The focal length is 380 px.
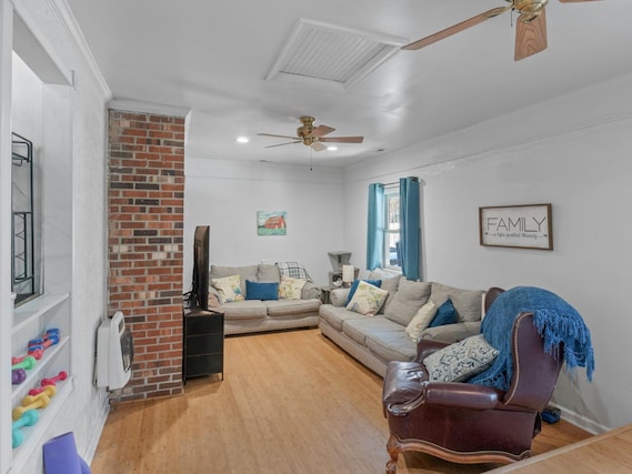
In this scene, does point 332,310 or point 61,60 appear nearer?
point 61,60

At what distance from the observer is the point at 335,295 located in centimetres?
509

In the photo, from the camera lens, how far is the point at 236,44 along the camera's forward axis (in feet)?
7.02

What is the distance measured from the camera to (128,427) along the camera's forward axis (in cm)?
278

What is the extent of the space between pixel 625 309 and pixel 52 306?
3.49 m

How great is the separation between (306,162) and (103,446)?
179 inches

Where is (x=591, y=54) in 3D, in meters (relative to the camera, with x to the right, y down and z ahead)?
(1.66, -1.10, 2.24)

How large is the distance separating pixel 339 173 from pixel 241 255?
7.20ft

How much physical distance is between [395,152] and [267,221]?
7.63 ft

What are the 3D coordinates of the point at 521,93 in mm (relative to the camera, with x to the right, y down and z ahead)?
(1596, -1112, 2896)

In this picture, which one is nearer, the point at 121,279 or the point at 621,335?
the point at 621,335

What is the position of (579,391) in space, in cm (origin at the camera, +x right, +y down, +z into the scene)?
(202, 118, 286)

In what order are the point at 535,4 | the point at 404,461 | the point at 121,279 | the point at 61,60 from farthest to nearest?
the point at 121,279
the point at 404,461
the point at 61,60
the point at 535,4

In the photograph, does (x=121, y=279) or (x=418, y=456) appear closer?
(x=418, y=456)

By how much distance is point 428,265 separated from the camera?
4521mm

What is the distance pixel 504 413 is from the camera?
7.01ft

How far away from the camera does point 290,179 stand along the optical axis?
20.5ft

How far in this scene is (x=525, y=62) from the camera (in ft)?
7.75

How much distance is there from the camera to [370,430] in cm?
274

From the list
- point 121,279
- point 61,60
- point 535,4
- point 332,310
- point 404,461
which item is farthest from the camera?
point 332,310

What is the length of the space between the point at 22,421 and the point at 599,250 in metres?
3.50

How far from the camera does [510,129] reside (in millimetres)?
3385

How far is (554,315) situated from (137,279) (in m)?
3.02
